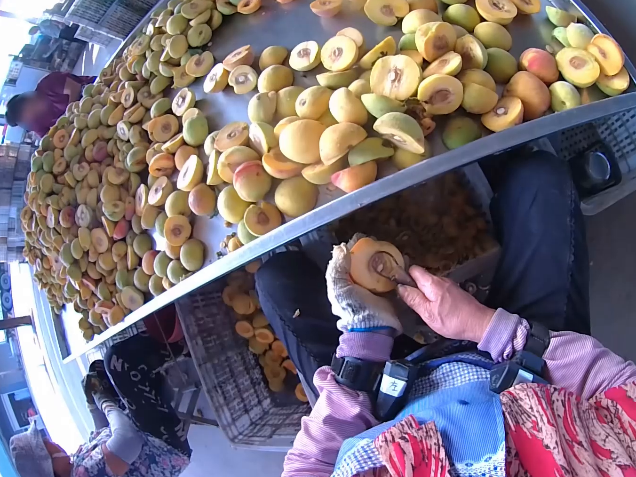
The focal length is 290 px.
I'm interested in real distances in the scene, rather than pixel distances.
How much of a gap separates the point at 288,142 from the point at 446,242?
0.359m

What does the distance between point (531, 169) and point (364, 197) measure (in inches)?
8.33

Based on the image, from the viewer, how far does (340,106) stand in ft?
1.118

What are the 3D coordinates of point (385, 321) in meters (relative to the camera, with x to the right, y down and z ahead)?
(0.075, 0.093, 0.310)

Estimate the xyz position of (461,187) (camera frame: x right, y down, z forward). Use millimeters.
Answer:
(290, -110, 537)

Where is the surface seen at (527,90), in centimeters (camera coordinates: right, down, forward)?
(25.4, -19.8, 25.8)

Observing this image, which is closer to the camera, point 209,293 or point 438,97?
point 438,97

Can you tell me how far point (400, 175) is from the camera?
1.059ft

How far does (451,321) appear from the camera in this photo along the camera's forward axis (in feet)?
0.895

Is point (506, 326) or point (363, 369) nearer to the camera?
point (506, 326)

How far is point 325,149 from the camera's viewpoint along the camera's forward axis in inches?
13.37

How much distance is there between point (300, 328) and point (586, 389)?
365mm

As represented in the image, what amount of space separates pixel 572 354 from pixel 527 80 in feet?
1.110

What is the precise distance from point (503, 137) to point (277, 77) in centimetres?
36.1

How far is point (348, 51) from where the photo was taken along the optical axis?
0.352 meters

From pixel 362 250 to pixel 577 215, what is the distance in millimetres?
278

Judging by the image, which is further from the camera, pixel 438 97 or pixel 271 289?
pixel 271 289

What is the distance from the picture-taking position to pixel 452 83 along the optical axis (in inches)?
11.21

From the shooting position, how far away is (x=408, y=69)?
30.5 cm

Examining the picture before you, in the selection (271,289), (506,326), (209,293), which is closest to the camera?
(506,326)

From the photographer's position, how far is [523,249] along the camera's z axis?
0.935 ft

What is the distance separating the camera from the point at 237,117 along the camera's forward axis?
0.513m

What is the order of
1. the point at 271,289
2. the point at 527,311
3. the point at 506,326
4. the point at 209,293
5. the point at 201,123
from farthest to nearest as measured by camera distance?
the point at 209,293
the point at 201,123
the point at 271,289
the point at 527,311
the point at 506,326
